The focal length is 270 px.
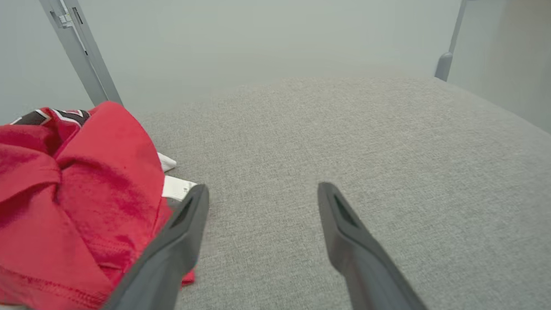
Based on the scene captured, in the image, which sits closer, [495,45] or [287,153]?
[287,153]

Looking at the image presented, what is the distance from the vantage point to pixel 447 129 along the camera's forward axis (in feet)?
1.016

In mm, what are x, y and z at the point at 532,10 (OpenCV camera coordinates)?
(2503, -1406, 2794)

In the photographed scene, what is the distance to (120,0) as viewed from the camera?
590mm

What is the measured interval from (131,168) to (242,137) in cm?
13.9

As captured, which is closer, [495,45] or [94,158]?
[94,158]

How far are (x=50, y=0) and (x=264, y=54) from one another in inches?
19.71

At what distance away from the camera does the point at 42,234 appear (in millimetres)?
145

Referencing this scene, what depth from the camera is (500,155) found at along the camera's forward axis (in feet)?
0.894

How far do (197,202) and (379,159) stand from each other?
0.718ft

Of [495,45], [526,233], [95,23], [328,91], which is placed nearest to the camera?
[526,233]

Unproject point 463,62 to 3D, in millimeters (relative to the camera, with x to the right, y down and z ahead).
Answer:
(1195, -589, 1848)

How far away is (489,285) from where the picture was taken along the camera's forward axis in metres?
0.179

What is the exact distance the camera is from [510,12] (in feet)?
9.249

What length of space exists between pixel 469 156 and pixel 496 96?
61.46 inches

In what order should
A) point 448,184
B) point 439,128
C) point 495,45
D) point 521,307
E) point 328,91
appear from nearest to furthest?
point 521,307
point 448,184
point 439,128
point 328,91
point 495,45

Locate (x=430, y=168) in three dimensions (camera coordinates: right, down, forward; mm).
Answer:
(140, 13, 258)

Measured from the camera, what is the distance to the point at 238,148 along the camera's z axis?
11.58 inches

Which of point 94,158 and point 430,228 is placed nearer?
point 94,158

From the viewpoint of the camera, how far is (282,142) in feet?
0.980

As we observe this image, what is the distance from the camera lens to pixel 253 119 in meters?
0.343

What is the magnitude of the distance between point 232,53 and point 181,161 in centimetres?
51.7

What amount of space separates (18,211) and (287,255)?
18.3cm
